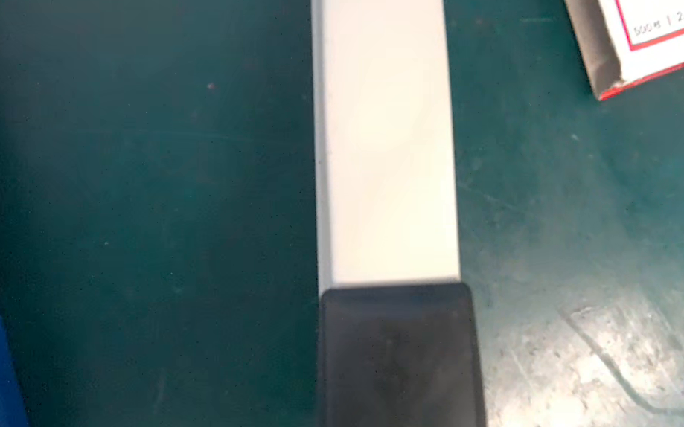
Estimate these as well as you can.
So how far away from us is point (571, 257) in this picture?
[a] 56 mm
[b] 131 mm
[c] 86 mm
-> [b]
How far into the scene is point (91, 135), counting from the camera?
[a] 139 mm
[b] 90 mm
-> [a]
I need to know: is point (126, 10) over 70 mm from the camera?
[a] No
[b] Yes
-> [b]
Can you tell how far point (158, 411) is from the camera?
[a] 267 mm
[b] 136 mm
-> [b]
